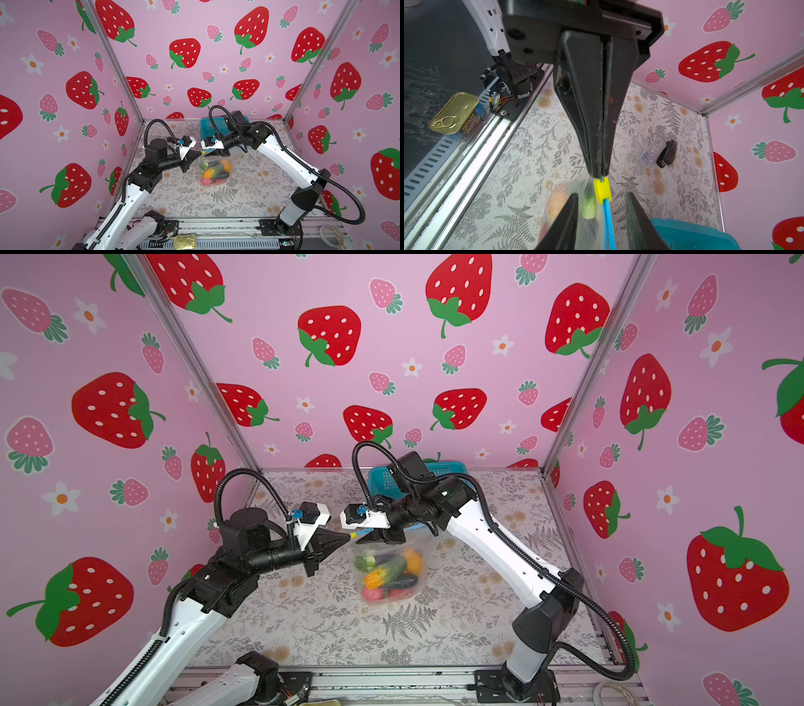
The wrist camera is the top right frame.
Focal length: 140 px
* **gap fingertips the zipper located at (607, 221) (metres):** 0.012
